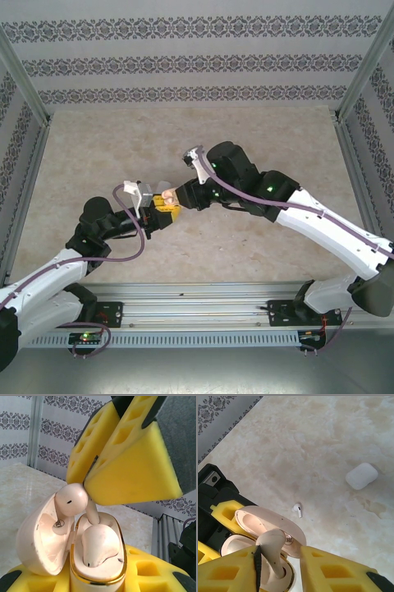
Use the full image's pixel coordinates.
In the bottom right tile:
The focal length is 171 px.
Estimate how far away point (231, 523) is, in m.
0.13
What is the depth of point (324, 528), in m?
0.36
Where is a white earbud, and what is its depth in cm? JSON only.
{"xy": [298, 510], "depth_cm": 39.0}
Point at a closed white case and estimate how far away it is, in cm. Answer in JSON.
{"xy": [361, 475], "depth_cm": 35.2}
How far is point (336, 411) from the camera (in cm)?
46.4
